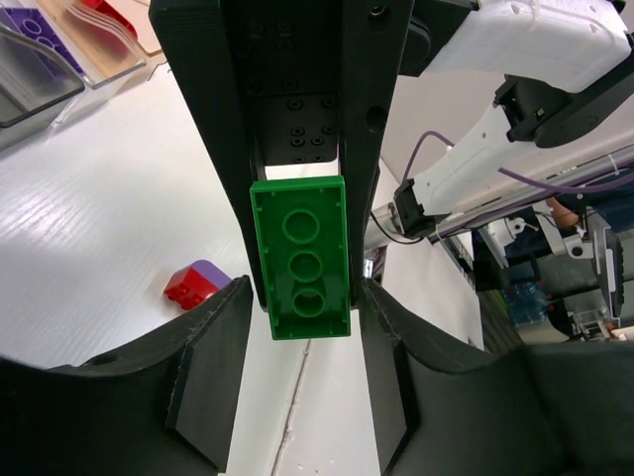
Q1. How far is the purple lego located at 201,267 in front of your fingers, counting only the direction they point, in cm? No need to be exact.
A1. around 14 cm

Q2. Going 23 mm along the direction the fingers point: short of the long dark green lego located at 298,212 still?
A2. no

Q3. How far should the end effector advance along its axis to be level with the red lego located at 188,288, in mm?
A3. around 112 mm

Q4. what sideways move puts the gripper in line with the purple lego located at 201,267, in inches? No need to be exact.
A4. 4 in to the left

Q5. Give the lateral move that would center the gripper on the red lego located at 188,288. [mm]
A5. 113 mm to the left

